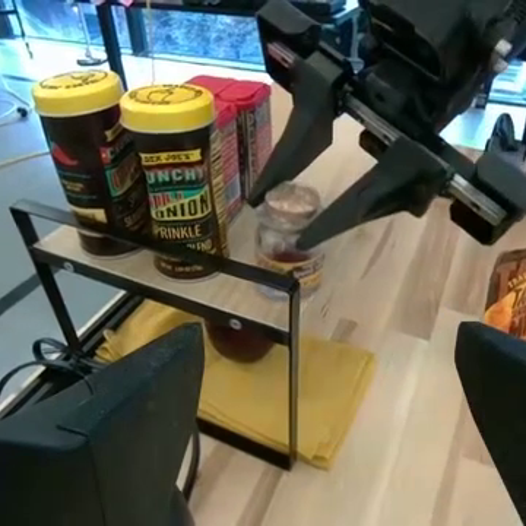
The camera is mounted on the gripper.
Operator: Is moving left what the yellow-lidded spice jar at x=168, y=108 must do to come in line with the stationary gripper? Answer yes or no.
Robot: No.
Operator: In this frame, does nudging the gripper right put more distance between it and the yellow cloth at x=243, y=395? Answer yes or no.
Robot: Yes.
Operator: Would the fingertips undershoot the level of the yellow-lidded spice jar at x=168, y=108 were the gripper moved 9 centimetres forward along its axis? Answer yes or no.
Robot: Yes.
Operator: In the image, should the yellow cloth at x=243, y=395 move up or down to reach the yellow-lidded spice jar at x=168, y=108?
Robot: Up.
